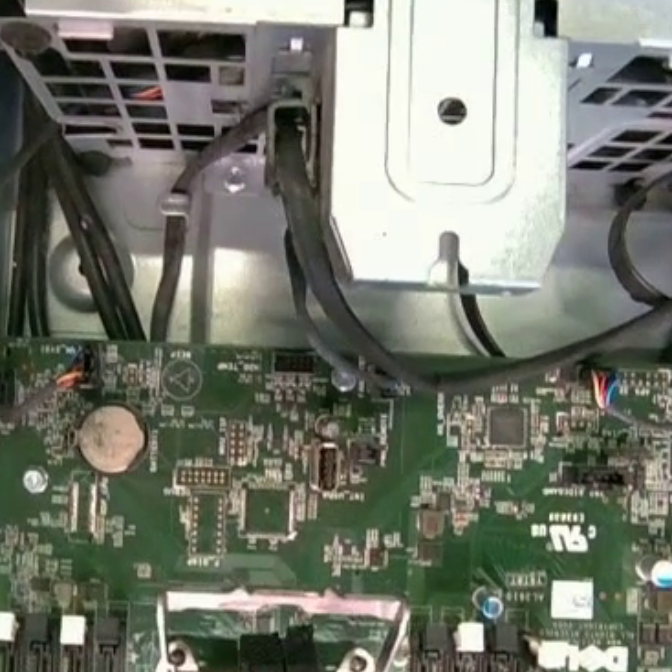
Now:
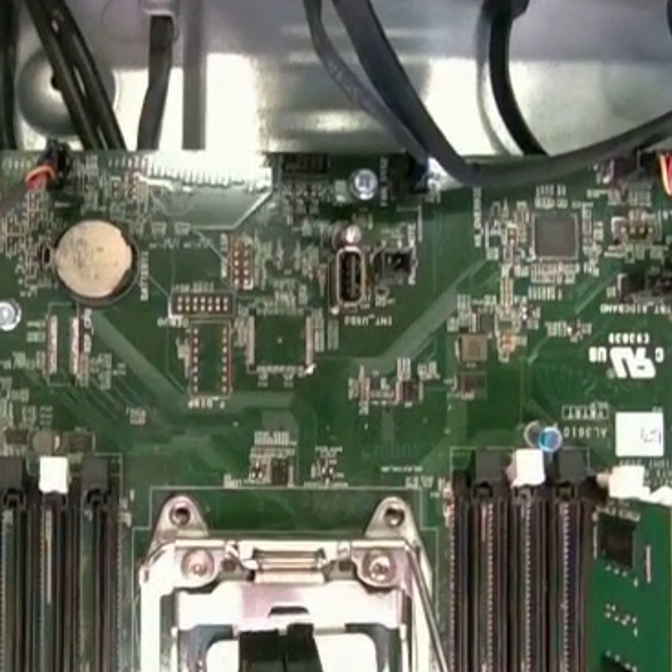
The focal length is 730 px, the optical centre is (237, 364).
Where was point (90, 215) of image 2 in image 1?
[109, 397]
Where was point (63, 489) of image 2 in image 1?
[79, 642]
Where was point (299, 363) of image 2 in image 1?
[283, 530]
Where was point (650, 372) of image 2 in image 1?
[584, 547]
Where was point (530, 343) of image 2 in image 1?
[481, 519]
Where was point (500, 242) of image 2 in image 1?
[459, 431]
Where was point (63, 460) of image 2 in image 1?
[80, 617]
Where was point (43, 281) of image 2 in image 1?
[67, 452]
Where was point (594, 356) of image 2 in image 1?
[535, 531]
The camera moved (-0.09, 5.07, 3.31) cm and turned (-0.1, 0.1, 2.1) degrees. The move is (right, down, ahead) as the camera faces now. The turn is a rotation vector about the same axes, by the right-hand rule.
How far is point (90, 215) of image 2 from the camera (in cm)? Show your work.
Match in image 1: (109, 397)
Lens distortion: small
With the camera's turn undone = (109, 397) rotated by (0.1, -0.1, -2.1) degrees = (109, 400)
Parallax in y = 400 − 215 = 185 px
Pixels from centre = 400 − 364 = 36 px
Depth = (focal length × move down − pixels from centre × move ahead) / parallax = (730 × 5.07 − 36 × 3.31) / 185 = (3701.1 − 119.16) / 185 = 3581.94 / 185 = 19.4 cm
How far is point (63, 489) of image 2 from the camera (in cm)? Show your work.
Match in image 1: (79, 642)
Lens distortion: small
With the camera's turn undone = (79, 642) rotated by (0.1, -0.1, -2.1) degrees = (88, 646)
Parallax in y = 646 − 489 = 157 px
Pixels from centre = 646 − 364 = 282 px
Depth = (focal length × move down − pixels from centre × move ahead) / parallax = (730 × 5.07 − 282 × 3.31) / 157 = (3701.1 − 933.42) / 157 = 2767.68 / 157 = 17.6 cm
